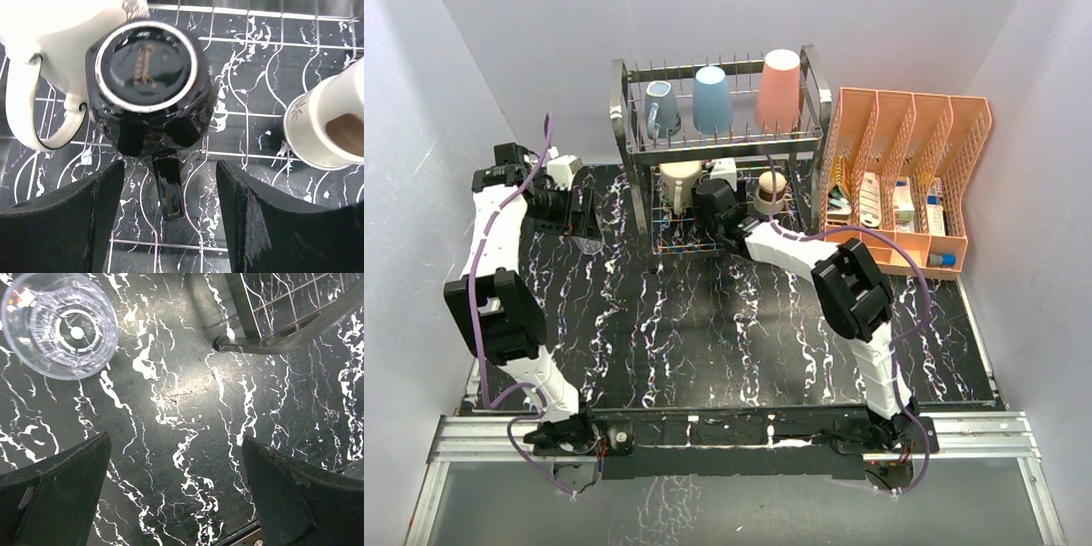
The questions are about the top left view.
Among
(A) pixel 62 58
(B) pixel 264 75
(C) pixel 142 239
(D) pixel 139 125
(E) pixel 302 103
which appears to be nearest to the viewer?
(D) pixel 139 125

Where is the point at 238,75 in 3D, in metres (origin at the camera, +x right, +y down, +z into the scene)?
(0.070, -0.077, 0.276)

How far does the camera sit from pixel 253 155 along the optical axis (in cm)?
25.3

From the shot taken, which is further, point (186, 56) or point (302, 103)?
point (302, 103)

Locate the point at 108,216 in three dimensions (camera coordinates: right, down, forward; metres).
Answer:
(-0.038, 0.040, 0.114)

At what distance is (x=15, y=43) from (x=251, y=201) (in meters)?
0.14

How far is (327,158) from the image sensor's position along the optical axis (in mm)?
177

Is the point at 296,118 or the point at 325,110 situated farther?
the point at 296,118

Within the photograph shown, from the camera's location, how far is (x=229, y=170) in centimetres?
11.7

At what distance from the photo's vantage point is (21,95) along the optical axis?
125 mm

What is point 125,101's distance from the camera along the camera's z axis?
0.327 feet

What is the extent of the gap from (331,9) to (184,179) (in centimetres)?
29.8

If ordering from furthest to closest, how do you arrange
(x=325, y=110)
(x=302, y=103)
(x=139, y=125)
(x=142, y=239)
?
(x=142, y=239) → (x=302, y=103) → (x=325, y=110) → (x=139, y=125)

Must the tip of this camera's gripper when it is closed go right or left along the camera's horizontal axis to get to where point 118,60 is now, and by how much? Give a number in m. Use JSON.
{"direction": "left", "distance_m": 0.022}

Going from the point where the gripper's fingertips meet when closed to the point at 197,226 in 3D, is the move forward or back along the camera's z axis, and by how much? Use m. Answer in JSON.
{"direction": "forward", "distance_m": 0.086}

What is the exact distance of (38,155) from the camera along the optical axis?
0.25 meters

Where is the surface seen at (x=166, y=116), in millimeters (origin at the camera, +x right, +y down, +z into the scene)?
(-7, -10, 101)

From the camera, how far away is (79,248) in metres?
0.08

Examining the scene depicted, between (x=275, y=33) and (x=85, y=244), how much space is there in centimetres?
31.4

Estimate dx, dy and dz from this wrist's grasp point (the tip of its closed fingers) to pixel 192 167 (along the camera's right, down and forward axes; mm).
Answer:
(19, 15, 101)

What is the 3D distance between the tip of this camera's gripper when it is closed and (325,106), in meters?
0.12

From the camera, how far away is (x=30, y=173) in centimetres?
24.9

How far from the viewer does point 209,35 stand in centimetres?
29.0

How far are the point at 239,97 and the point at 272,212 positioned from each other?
0.730 feet

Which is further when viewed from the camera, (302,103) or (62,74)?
(302,103)

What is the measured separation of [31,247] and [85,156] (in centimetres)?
21.0
